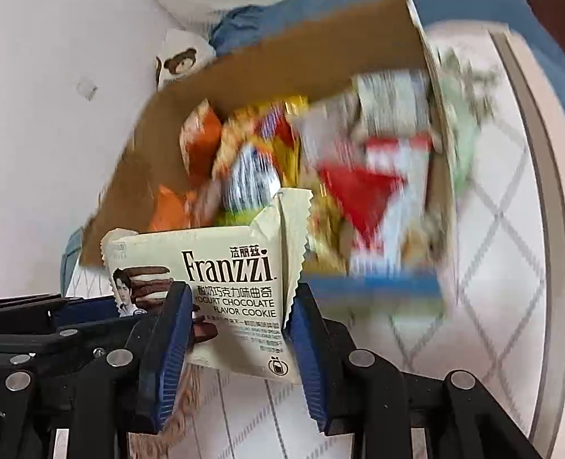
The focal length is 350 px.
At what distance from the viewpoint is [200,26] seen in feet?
4.89

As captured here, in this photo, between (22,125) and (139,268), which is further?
(22,125)

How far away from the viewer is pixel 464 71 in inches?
11.47

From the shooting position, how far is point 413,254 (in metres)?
0.24

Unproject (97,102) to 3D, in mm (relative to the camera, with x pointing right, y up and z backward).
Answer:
(-746, 510, -1183)

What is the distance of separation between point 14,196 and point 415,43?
1.25 m

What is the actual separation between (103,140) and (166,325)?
4.467ft

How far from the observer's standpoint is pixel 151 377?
2.79 inches

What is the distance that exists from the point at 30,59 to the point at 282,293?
142.8 centimetres

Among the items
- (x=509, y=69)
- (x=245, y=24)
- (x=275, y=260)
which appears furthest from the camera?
(x=245, y=24)

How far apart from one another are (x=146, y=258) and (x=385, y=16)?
290mm

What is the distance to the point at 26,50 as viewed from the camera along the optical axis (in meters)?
0.92

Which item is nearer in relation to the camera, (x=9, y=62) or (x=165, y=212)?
(x=165, y=212)

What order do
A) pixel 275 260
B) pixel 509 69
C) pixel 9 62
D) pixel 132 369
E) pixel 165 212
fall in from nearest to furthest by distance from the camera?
pixel 132 369
pixel 275 260
pixel 509 69
pixel 165 212
pixel 9 62

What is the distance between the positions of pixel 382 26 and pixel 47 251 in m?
1.24

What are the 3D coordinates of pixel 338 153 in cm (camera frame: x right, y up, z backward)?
(5.1, 6.6, -29.8)

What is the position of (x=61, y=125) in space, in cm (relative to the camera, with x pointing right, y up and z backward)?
(-83.1, 38.7, -106.7)

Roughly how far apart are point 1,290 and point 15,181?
392mm

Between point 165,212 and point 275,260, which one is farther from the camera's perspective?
point 165,212

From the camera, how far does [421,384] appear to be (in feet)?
0.24

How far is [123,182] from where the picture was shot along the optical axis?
38.2 centimetres

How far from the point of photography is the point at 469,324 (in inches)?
8.12

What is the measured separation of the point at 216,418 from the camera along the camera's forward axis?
0.949 feet
